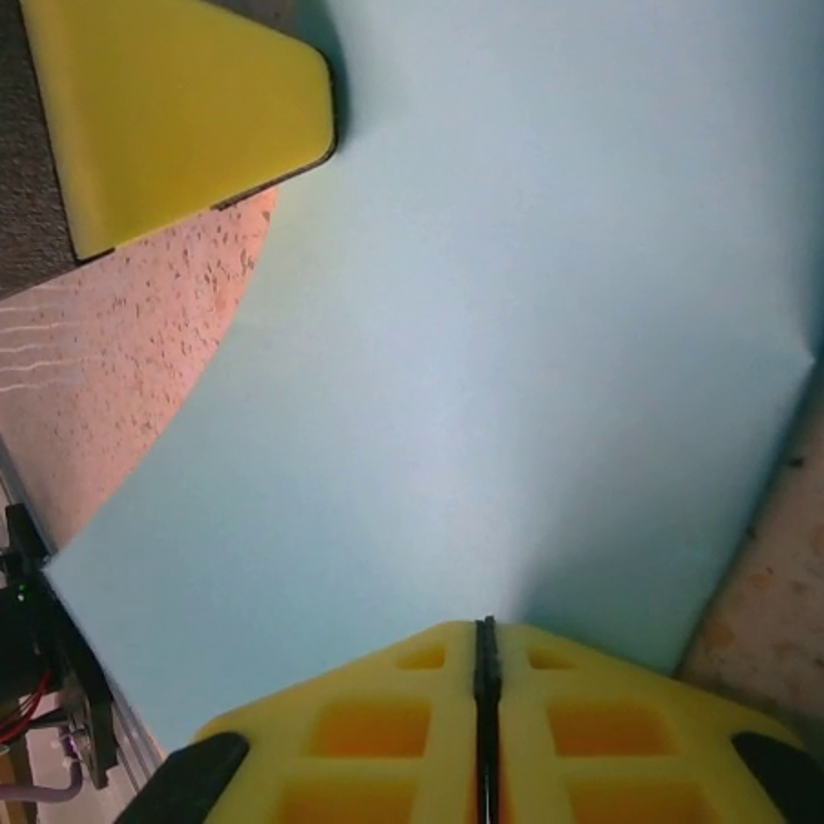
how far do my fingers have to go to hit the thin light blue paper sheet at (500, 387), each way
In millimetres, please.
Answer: right by 2 mm, up by 33 mm, forward by 13 mm
